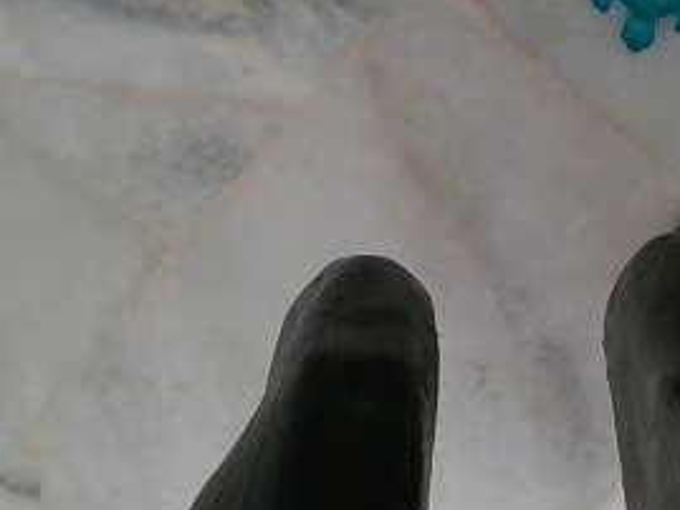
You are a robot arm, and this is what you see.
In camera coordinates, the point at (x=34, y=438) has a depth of 28.1 inches.
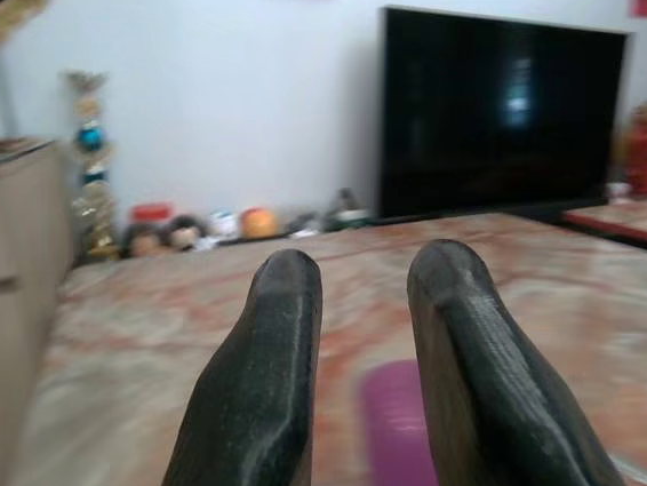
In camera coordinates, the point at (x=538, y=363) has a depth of 2.5 inches.
